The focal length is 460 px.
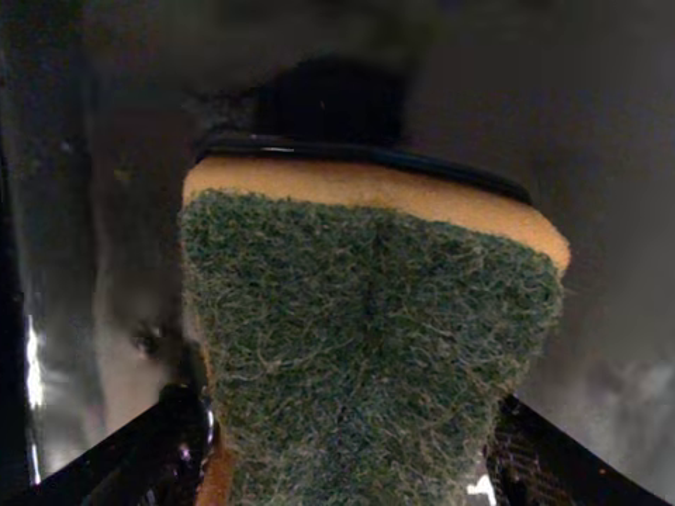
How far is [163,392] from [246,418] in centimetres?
2.9

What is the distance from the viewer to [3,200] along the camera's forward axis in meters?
0.08

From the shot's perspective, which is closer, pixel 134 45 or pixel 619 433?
pixel 134 45

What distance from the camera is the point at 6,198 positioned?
0.09 meters

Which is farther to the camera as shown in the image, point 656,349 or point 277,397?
point 656,349

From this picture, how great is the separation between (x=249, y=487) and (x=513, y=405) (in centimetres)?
5.0

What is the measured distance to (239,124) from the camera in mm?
82

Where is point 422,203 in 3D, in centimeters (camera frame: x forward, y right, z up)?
(6.9, 1.3, 0.8)

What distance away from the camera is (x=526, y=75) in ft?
0.27

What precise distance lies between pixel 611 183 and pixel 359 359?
5.9 centimetres

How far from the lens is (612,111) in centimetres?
8.3

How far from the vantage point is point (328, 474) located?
0.268 feet

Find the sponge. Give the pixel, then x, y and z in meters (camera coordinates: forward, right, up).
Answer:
[367, 367], at (0.078, 0.005, -0.020)

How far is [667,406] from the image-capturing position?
0.331ft

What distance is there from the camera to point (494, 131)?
84 millimetres

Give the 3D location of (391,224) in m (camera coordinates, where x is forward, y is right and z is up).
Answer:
(0.069, 0.008, 0.004)

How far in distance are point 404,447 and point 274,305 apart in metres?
0.04
